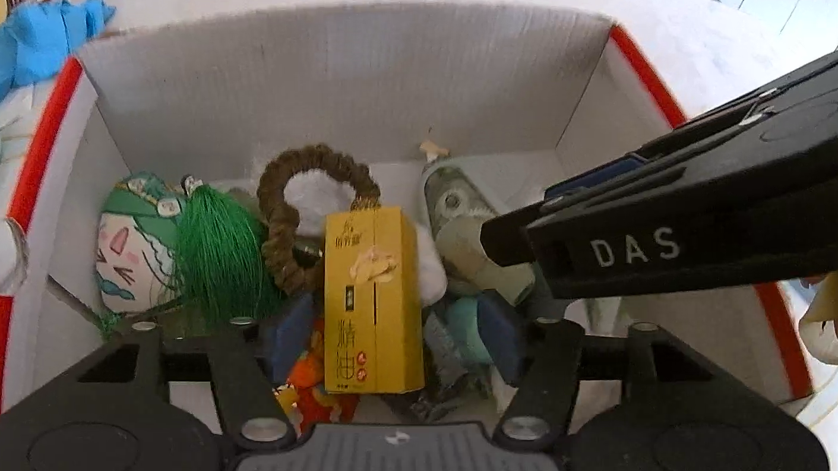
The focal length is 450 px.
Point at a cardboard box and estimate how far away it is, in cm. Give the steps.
Position in the image: (372, 299)
Opposite edges: (373, 209), (374, 393)
Apparent size = √((374 − 373)² + (393 − 209)²) = 184 px
Physical size ≈ 6.9 cm
Distance from the camera = focal length × physical size / apparent size = 450 × 6.9 / 184 = 16.9 cm
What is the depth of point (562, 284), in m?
0.09
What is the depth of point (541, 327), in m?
0.10
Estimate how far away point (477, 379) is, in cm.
17.6
